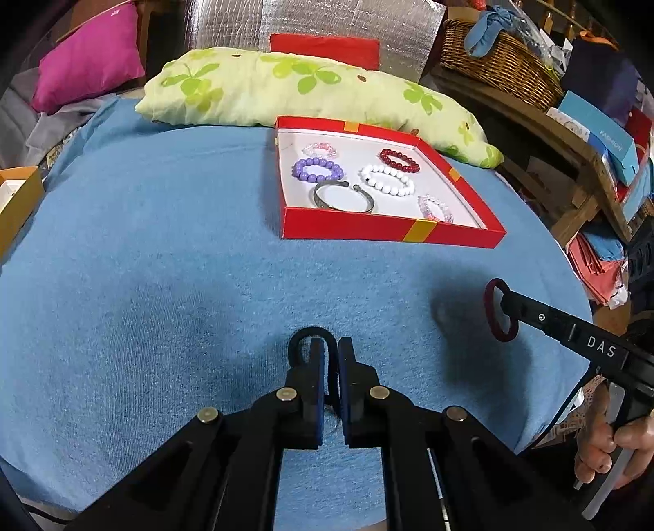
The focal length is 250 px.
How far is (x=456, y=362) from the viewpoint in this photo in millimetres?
167

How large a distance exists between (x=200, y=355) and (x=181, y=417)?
42mm

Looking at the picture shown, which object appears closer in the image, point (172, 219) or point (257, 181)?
point (172, 219)

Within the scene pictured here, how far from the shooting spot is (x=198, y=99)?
29.3 cm

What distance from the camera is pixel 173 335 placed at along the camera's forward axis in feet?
0.457

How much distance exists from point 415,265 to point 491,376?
121 mm

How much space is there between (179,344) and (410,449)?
0.144 metres

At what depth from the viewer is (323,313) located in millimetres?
171

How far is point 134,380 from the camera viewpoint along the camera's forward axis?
0.116 meters

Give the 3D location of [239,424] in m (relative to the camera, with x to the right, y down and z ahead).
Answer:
(-0.029, 0.048, 0.070)

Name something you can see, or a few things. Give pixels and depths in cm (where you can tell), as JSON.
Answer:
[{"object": "red tray", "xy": [388, 229], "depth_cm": 21.4}, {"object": "white bead bracelet", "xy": [386, 180]}, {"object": "blue-covered table", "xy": [164, 266], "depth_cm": 16.7}]

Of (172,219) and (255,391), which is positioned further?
(172,219)

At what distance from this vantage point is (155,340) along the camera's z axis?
134mm

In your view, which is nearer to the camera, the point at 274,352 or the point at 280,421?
the point at 280,421

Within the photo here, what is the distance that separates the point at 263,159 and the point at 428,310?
26.0 cm

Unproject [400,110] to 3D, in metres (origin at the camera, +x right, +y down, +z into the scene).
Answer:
(0.136, -0.314, 0.371)

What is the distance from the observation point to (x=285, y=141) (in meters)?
0.319

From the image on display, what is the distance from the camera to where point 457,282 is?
21.5 cm
